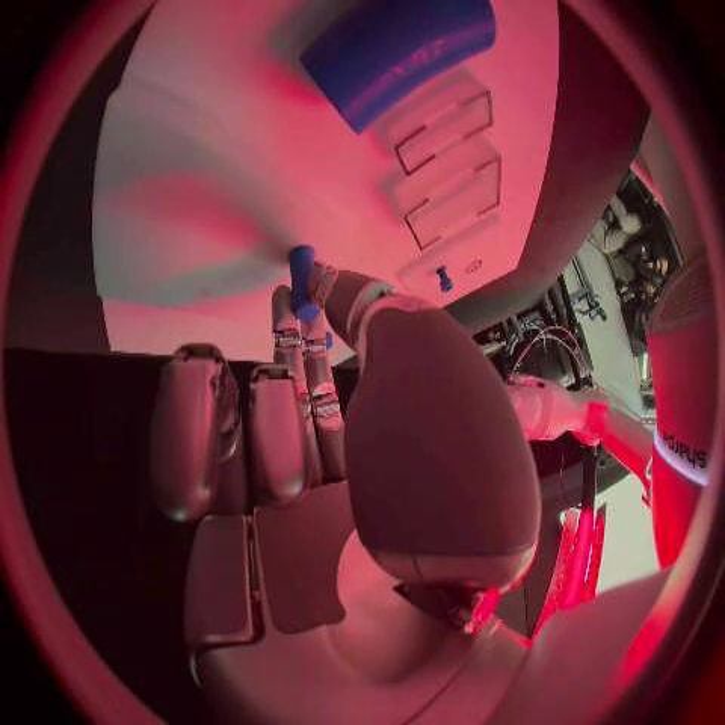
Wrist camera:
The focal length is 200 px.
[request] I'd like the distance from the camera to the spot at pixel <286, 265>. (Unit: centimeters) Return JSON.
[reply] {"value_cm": 14.2}
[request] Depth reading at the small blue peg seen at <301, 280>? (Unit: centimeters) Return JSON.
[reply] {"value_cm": 12.2}
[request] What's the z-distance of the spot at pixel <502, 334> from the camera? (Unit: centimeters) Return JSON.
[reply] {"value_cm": 132.8}
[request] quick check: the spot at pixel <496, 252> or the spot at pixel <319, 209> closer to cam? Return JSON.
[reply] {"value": "spot at pixel <319, 209>"}
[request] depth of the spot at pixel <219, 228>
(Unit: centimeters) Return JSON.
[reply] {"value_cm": 9.4}
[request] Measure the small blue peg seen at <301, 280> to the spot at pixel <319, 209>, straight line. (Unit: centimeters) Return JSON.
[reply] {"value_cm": 3.8}
